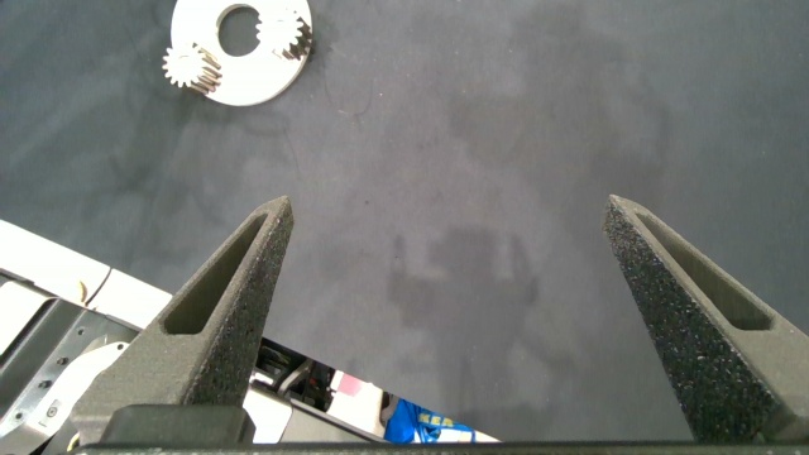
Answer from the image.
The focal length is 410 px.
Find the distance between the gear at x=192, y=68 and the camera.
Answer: Depth: 38.4 cm.
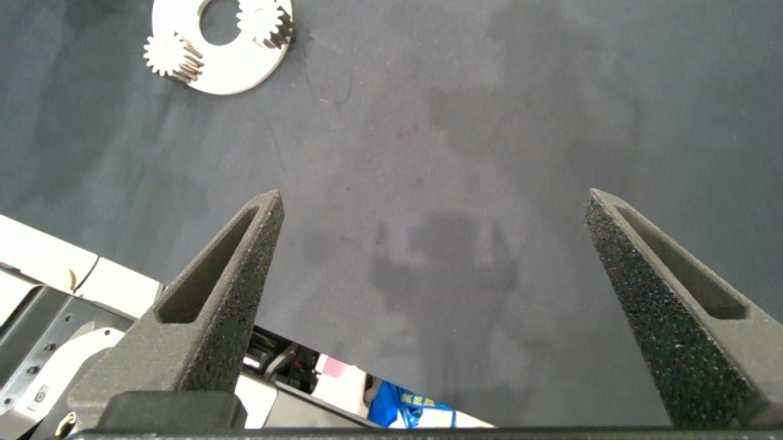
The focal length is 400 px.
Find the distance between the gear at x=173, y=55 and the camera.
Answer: Depth: 37.4 cm.
